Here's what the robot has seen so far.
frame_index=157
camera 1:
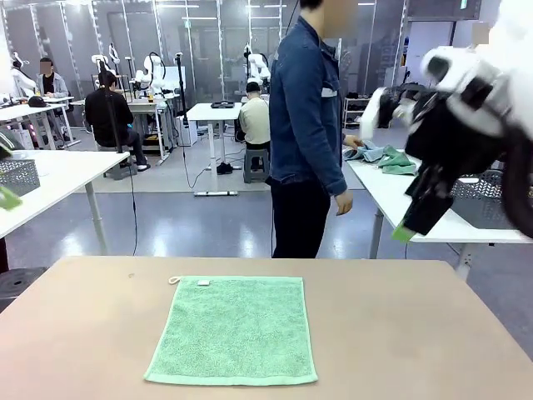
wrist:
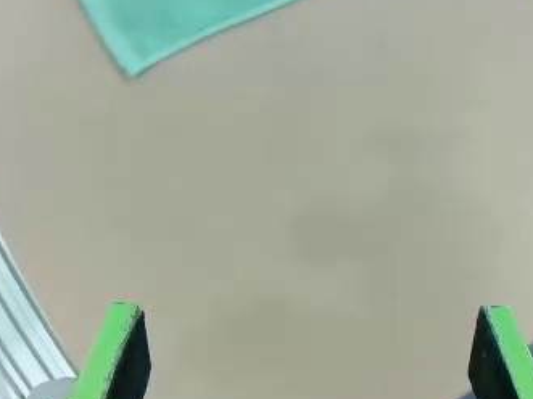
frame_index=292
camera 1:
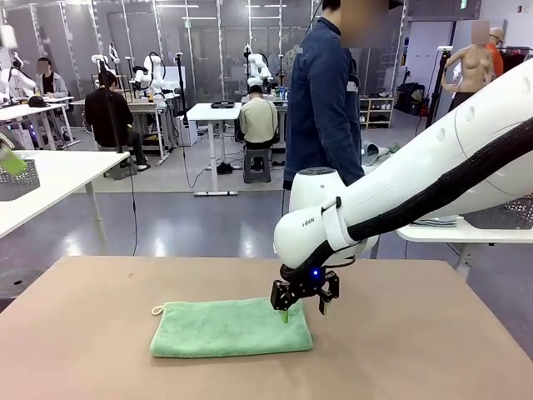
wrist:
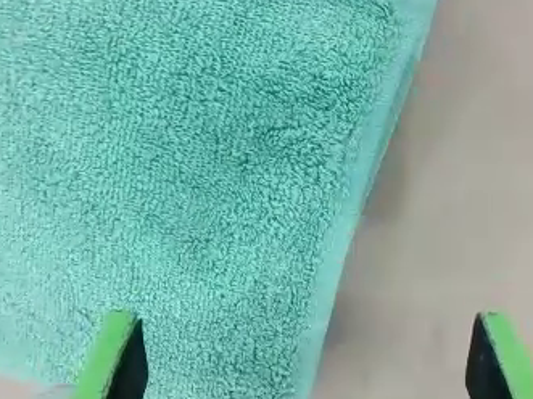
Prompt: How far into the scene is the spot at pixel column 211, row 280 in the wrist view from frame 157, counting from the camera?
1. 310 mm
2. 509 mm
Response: 2.

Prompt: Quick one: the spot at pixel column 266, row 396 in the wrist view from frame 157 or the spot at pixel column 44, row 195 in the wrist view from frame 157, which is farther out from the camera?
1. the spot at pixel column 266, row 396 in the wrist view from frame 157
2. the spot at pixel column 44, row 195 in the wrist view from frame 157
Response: 1.

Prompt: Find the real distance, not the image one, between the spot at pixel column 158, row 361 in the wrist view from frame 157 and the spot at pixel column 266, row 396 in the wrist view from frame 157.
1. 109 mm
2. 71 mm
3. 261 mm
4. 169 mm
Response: 1.

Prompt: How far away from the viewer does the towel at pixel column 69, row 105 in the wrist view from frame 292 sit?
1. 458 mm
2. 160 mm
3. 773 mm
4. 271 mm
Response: 2.

